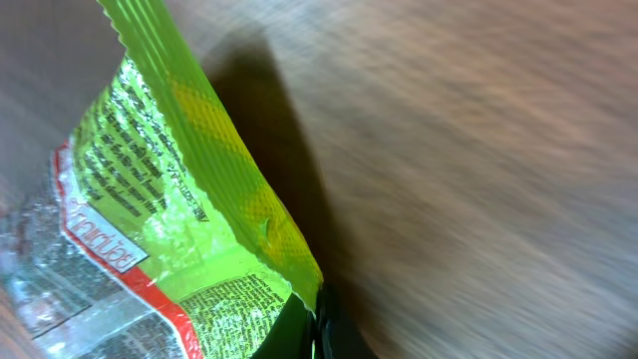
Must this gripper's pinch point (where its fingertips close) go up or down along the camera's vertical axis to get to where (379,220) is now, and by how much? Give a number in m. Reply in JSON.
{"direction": "up", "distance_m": 0.023}

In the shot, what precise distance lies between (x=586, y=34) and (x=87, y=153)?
0.144 m

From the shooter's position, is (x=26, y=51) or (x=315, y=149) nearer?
(x=315, y=149)

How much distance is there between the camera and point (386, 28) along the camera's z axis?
0.081 m

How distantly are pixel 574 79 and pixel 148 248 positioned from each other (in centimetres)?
13.8

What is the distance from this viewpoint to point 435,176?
0.085 m

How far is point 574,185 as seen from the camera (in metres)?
0.074

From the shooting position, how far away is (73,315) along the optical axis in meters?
0.143

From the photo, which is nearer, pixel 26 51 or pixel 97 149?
pixel 97 149

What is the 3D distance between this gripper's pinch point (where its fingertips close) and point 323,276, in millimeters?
12

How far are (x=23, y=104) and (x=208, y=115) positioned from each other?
113mm

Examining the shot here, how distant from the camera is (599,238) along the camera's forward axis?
75 mm

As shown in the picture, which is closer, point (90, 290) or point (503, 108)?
point (503, 108)

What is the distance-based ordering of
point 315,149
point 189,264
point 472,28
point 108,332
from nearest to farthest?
point 472,28 < point 315,149 < point 189,264 < point 108,332

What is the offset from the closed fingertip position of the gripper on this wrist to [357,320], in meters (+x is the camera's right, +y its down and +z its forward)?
(0.014, 0.011, 0.010)

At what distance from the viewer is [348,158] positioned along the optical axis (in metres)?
0.093

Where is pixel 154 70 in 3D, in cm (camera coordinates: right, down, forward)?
(-4.3, -2.9, 8.5)

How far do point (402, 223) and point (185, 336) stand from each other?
100 mm

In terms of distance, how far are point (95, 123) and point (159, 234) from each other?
0.043 meters

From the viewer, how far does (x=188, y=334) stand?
12.9 cm

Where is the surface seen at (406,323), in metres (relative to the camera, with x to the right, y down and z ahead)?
(0.028, 0.045, 0.099)

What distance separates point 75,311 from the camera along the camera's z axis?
142mm

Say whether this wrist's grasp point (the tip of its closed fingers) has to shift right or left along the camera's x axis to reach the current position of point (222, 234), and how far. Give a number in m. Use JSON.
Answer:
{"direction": "left", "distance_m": 0.031}

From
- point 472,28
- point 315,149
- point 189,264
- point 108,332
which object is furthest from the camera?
point 108,332

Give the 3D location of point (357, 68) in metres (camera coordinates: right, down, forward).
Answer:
(0.011, -0.029, 0.086)

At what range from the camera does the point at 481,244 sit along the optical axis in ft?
0.279
